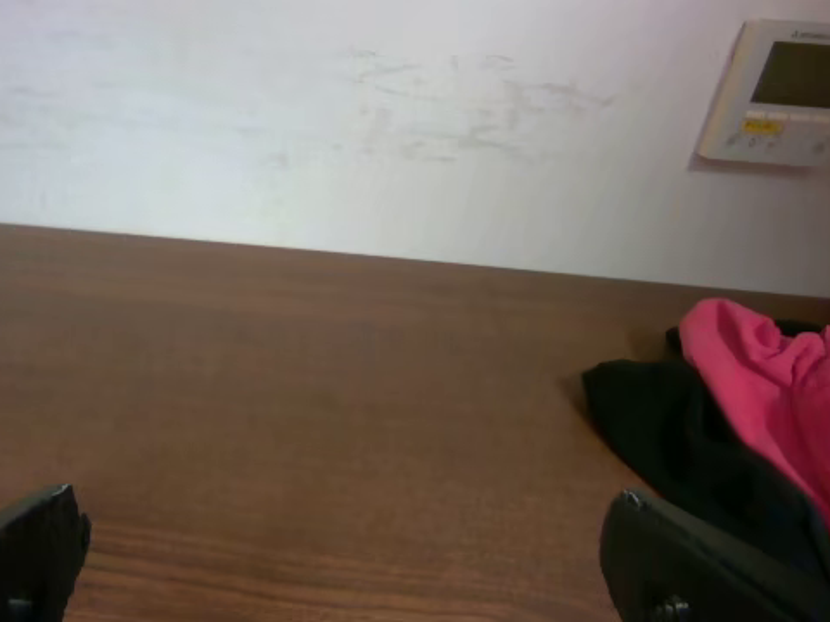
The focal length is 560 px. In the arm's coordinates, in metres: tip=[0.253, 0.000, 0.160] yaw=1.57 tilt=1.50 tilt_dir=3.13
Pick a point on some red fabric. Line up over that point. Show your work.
Red fabric: at (803, 387)
Going straight down, the gripper lands: below the image
Error right in the image ≈ 0.314 m
Error up in the image ≈ 0.234 m
Image right, in the arm's axes = (cos(yaw), sin(yaw)) = (cos(1.57), sin(1.57)) = (0.001, 1.000)
Image up, in the arm's axes = (-sin(yaw), cos(yaw)) = (-1.000, 0.001)
Move = error right * image right + error up * image up = 0.314 * (0.001, 1.000) + 0.234 * (-1.000, 0.001) = (-0.234, 0.314) m
Goal = tip + move = (0.253, 0.000) + (-0.234, 0.314) = (0.019, 0.314) m
Distance to move = sqrt((-0.234)^2 + 0.314^2) = 0.392 m
Lined up to begin with (within 0.02 m)? 0.392 >= 0.02, so no
